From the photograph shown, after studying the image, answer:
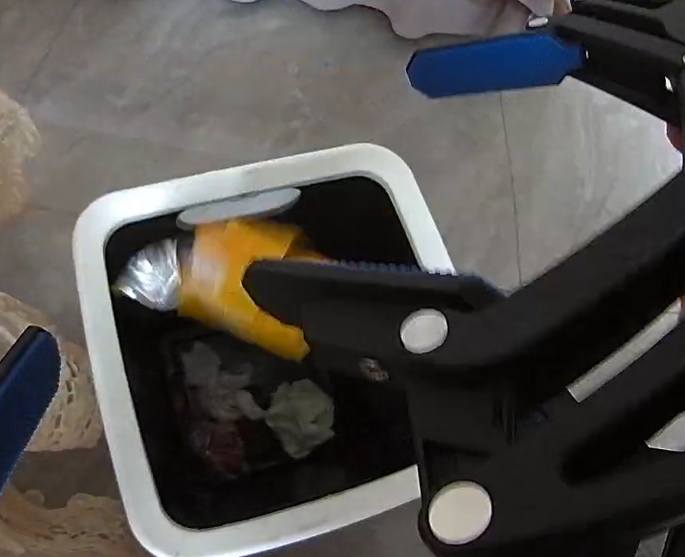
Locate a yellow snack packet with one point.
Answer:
(231, 280)

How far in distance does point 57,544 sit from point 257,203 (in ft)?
0.787

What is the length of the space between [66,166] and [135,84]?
0.157 metres

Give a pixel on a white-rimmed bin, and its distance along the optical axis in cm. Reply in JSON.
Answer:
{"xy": [96, 304], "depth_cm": 22.9}

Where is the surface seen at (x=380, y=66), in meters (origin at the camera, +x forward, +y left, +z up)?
(0.698, -0.065, 0.317)

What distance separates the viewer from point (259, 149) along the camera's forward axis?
0.610 metres

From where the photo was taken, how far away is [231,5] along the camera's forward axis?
0.679 meters

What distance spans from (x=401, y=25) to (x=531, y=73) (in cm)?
64.9

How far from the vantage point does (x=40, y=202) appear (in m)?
0.521

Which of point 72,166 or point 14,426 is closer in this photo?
point 14,426

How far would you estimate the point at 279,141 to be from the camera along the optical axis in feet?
2.034

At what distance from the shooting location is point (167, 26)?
0.642m

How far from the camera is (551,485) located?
53 millimetres

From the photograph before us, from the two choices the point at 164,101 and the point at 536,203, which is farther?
the point at 536,203

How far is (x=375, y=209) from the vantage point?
0.317 m

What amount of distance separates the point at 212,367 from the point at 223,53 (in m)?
0.453

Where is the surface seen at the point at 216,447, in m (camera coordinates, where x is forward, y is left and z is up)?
(0.444, 0.114, -0.165)

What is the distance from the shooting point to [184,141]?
59.0cm

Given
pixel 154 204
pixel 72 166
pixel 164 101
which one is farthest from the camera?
pixel 164 101
